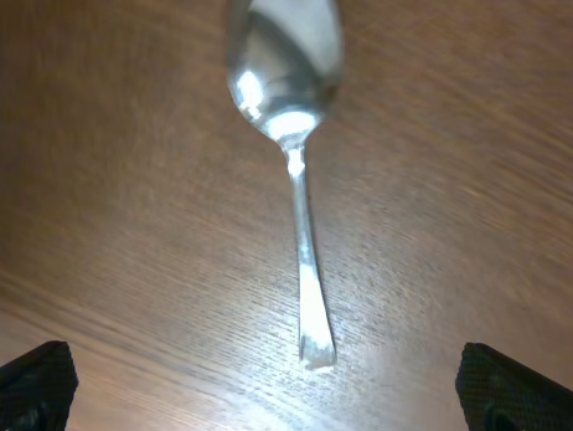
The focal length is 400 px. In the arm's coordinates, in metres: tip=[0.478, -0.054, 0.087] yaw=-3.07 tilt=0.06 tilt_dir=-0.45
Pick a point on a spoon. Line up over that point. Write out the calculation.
Spoon: pixel (285, 30)
Going straight down, the gripper lands at: (273, 212)
Offset right in the picture ≈ 0.003 m
Offset up in the picture ≈ 0.074 m
Picture right, in the arm's axes = (cos(yaw), sin(yaw)) = (cos(-3.07), sin(-3.07)) = (-0.997, -0.072)
Picture up, in the arm's axes = (-sin(yaw), cos(yaw)) = (0.072, -0.997)
Move = offset right * picture right + offset up * picture up = 0.003 * (-0.997, -0.072) + 0.074 * (0.072, -0.997) = (0.002, -0.074) m
New position = tip + move = (0.478, -0.054) + (0.002, -0.074) = (0.480, -0.128) m
Distance to move = sqrt(0.002^2 + (-0.074)^2) = 0.074 m
Lined up to begin with (within 0.02 m)? 0.074 >= 0.02, so no
